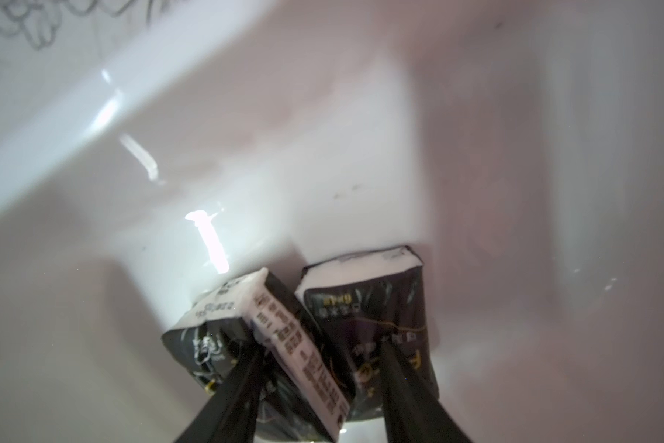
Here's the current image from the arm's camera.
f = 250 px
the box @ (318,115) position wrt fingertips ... left 0.002 m, up 0.078 m, forward 0.036 m
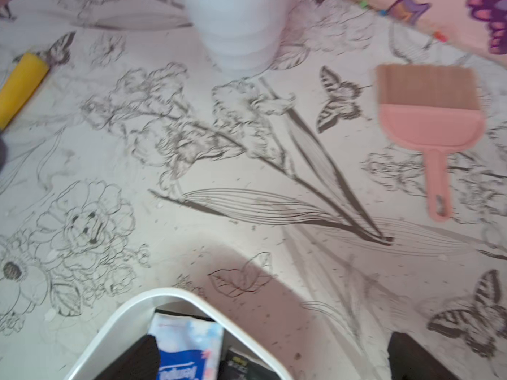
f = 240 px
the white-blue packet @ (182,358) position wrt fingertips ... left 0.067 m, down 0.080 m, forward 0.050 m
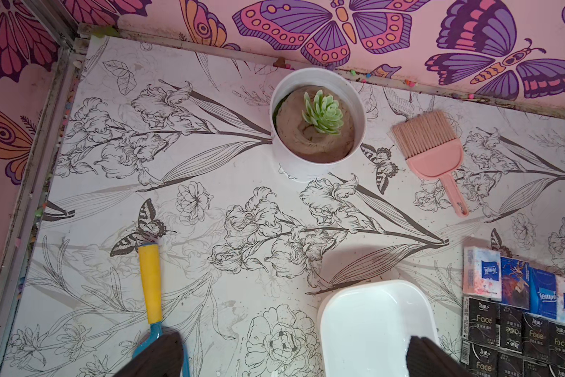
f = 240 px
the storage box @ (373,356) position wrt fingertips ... right 0.117 m, down 0.270 m, forward 0.179 m
